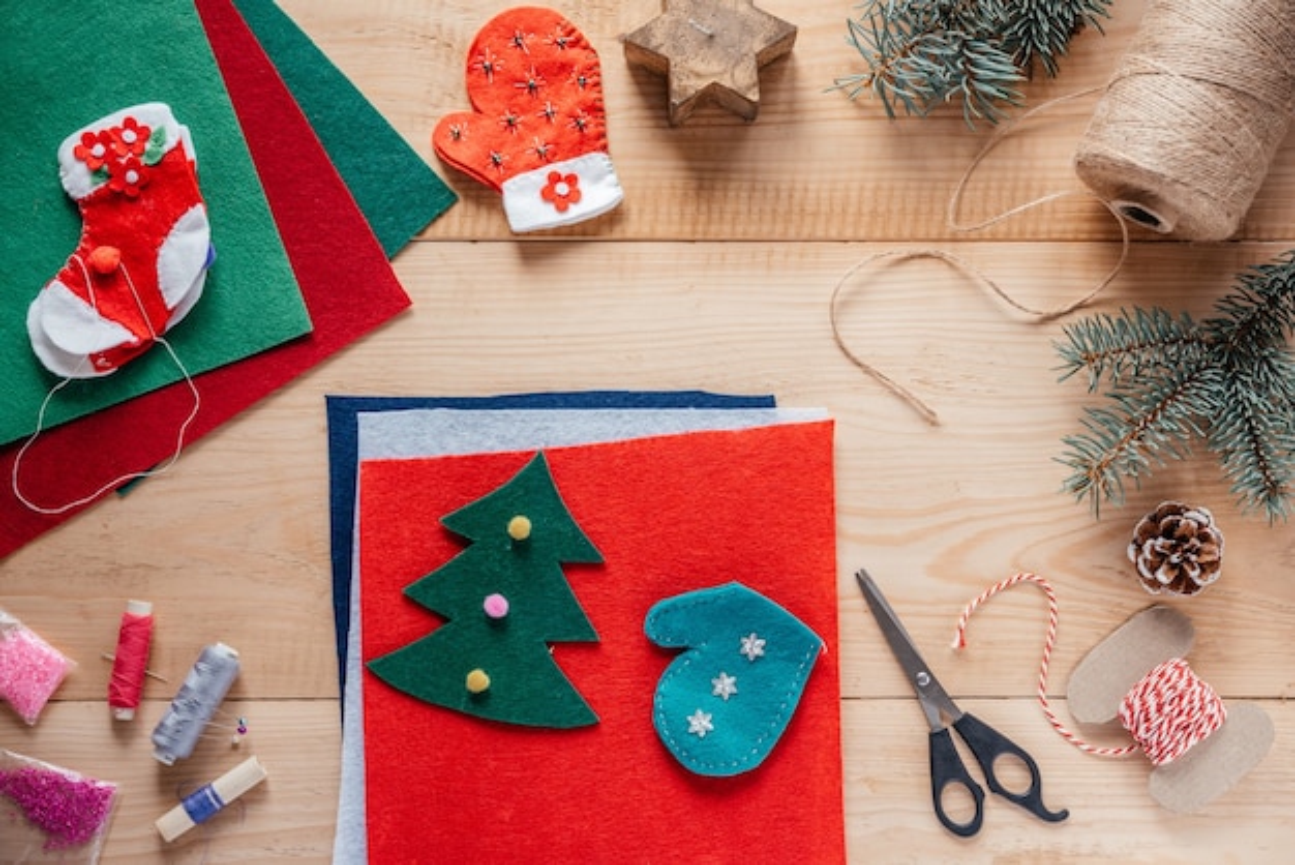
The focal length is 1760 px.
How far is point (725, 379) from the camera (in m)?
0.749
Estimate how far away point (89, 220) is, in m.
0.737
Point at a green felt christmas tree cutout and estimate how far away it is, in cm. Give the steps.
Position in the image: (501, 611)
Edges: (476, 714), (543, 454)
Span in pixels = √((543 - 476)² + (714 - 454)²) = 268 px
Physical span ≈ 11.2 cm
Depth = focal length × physical span / span in pixels = 1760 × 11.2 / 268 = 73.6 cm
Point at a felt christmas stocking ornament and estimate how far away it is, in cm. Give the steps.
Position in the image: (125, 243)
Edges: (89, 377), (160, 104)
Span in pixels = √((160 - 89)² + (377 - 104)²) = 282 px
Physical span ≈ 11.8 cm
Depth = focal length × physical span / span in pixels = 1760 × 11.8 / 282 = 73.6 cm
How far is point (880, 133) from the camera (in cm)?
75.2
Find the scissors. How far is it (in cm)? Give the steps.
Position in the image: (960, 725)
Edges: (855, 574), (1049, 822)
Span in pixels = √((1049 - 855)² + (822 - 574)²) = 315 px
Physical span ≈ 13.3 cm
Depth = focal length × physical span / span in pixels = 1760 × 13.3 / 315 = 74.3 cm
